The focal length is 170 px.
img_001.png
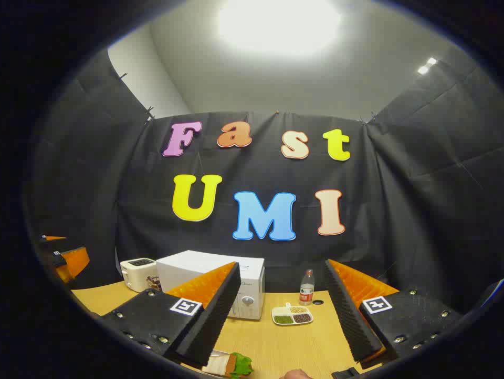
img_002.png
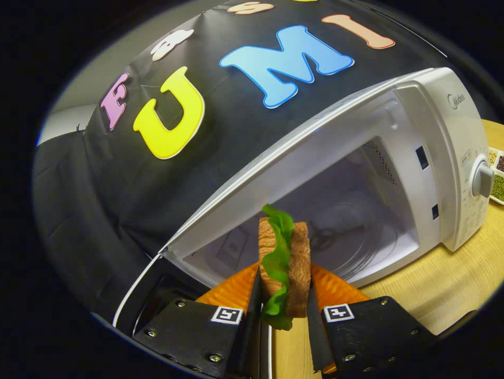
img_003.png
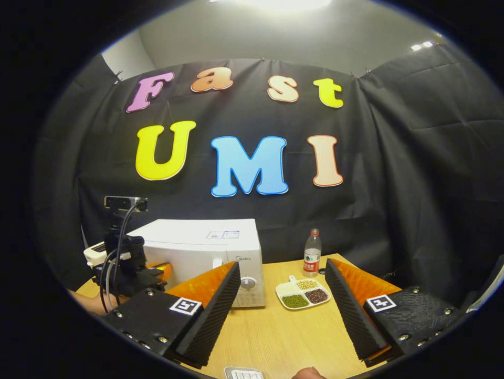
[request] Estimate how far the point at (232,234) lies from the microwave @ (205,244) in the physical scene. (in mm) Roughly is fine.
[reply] Approximately 105 mm.
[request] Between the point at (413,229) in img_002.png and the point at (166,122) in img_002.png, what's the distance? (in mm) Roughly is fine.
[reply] About 670 mm apart.
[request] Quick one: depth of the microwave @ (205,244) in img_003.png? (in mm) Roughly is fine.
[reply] Roughly 374 mm.
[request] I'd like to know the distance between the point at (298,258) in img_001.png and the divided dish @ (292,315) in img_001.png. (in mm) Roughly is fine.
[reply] Straight line: 379 mm.
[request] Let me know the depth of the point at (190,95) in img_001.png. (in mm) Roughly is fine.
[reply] Close to 2244 mm.
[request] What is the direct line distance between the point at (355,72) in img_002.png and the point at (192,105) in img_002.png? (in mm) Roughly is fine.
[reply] Just about 489 mm.
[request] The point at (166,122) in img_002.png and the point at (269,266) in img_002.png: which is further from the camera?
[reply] The point at (166,122) in img_002.png sits farther back.
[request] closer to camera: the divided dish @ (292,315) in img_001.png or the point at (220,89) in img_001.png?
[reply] The divided dish @ (292,315) in img_001.png is closer.
